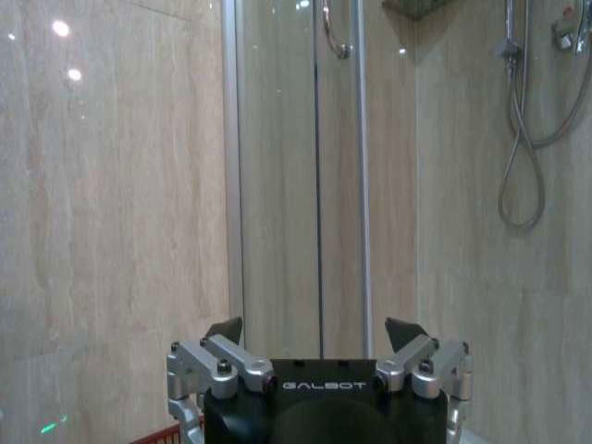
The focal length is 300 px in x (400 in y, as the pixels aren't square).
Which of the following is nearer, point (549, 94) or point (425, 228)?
point (549, 94)

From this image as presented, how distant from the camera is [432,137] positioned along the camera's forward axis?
3.998ft

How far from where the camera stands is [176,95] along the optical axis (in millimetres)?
761

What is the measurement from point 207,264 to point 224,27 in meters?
0.48

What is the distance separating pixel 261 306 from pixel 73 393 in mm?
439

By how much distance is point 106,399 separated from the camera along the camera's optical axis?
0.70 metres

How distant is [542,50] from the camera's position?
0.91 m

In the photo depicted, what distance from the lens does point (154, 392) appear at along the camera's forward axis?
0.76 metres

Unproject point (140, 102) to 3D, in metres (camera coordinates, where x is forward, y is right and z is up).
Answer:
(0.719, -0.375, 0.227)

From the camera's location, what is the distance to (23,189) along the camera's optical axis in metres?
0.61

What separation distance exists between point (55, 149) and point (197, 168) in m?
0.30

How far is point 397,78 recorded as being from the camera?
1211mm

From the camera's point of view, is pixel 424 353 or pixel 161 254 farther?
pixel 161 254

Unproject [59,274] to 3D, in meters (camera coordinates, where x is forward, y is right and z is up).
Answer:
(0.648, -0.513, -0.076)

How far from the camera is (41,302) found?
633 millimetres

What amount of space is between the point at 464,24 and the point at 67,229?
133.5 cm

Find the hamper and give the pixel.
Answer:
(155, 435)

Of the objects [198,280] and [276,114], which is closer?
[276,114]
